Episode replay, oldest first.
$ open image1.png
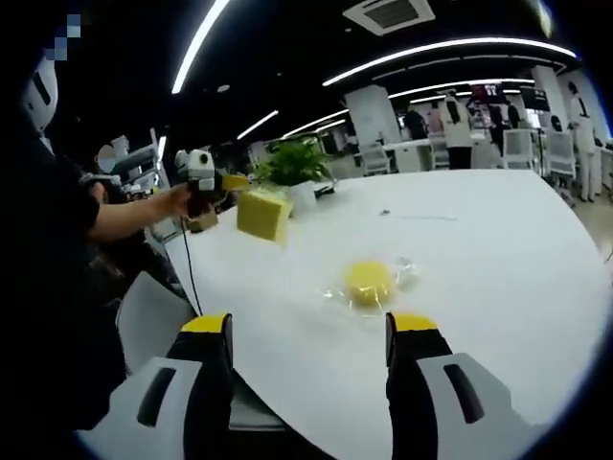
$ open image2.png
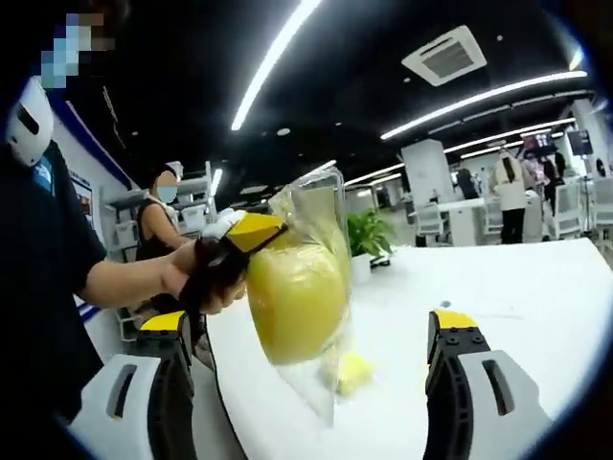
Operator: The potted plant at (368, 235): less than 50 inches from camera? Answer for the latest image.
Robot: yes
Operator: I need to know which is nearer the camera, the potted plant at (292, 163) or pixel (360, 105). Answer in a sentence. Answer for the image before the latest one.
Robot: Checking the potted plant at (292, 163) against pixel (360, 105), the one with less depth is the potted plant at (292, 163).
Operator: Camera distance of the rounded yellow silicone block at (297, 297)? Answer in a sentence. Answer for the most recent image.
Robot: The range from the camera to the rounded yellow silicone block at (297, 297) is 3.8 inches.
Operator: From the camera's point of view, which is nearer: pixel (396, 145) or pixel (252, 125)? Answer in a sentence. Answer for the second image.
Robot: Of pixel (252, 125) and pixel (396, 145), the one nearer the lens is pixel (252, 125).
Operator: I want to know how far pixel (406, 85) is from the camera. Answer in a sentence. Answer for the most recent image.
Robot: Pixel (406, 85) lies at roughly 93.2 inches from the camera.
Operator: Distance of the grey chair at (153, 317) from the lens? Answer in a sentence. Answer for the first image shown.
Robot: The camera's distance to the grey chair at (153, 317) comes out to 12.1 inches.
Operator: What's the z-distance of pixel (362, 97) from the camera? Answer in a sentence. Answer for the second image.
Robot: The camera depth at pixel (362, 97) is 107.8 inches.
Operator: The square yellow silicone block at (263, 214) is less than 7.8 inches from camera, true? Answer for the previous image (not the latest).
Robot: no
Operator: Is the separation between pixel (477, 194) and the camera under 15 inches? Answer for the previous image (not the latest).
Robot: no
